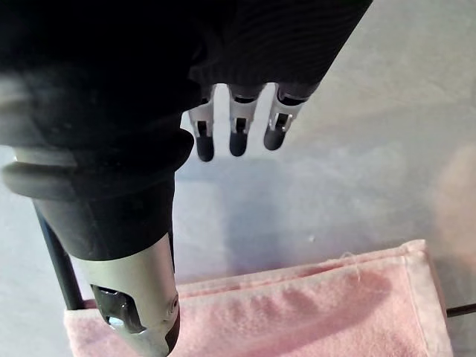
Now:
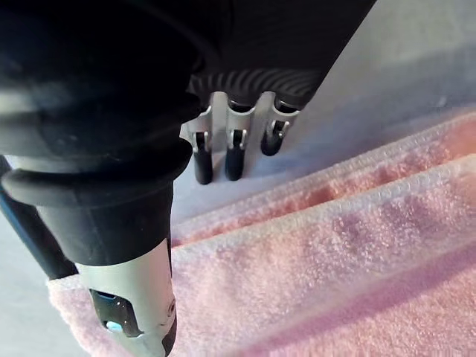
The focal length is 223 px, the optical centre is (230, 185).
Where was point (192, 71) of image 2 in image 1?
on the gripper
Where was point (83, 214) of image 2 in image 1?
on the gripper
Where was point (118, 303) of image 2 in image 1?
on the gripper
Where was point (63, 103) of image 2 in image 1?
on the gripper
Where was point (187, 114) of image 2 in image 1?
on the gripper
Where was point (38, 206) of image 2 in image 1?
on the gripper
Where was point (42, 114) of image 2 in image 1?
on the gripper
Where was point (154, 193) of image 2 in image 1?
on the gripper
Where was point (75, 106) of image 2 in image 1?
on the gripper
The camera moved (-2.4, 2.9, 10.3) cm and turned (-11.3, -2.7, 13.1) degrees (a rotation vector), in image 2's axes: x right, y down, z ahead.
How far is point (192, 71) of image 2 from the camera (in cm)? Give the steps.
In image 1: it moves with the camera, so can't triangulate
Estimated depth ≈ 6.2 cm
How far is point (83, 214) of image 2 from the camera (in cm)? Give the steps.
In image 1: it moves with the camera, so can't triangulate
Estimated depth ≈ 5.9 cm
